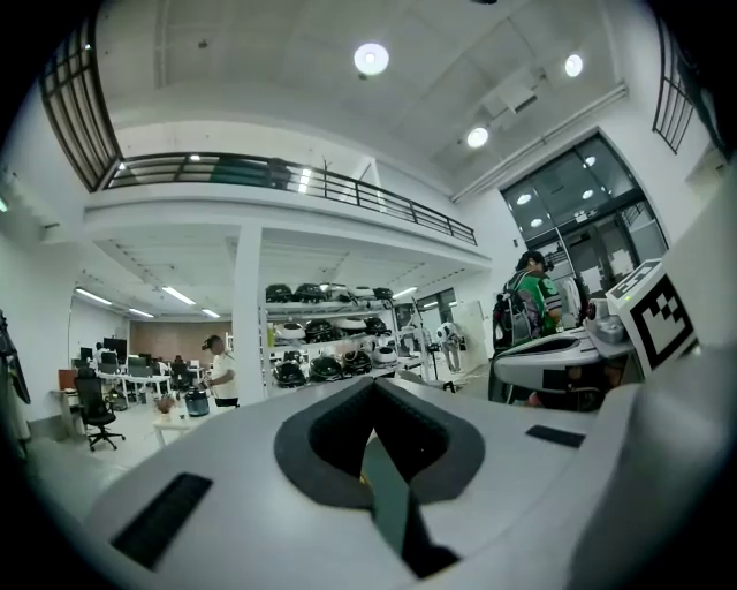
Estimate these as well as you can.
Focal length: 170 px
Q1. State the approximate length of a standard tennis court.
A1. A standard tennis court is about 23.8 metres (78 feet) long.

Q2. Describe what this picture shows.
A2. A fisheye view of a bright, high-ceilinged workspace with people, desks, office chairs, shelves full of black and white equipment, and an upper level with a railing, seen past a grey device in the foreground.

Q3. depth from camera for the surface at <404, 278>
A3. 479 cm.

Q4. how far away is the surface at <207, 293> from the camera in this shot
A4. 331 cm.

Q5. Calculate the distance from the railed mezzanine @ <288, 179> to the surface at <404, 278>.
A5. 365 cm.

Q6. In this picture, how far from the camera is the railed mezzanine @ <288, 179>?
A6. 205 cm.

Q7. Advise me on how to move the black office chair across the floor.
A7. Roll it gently on its casters.

